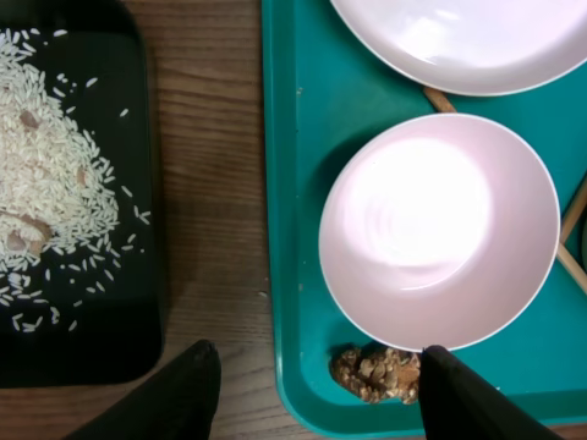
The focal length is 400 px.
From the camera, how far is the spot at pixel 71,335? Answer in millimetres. 242 mm
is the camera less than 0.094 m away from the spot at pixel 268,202 no
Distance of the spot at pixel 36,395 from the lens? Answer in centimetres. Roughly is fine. 25 cm
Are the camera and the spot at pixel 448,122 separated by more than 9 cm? yes
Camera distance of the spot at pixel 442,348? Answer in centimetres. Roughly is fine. 9 cm
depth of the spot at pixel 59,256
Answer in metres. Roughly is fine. 0.23 m
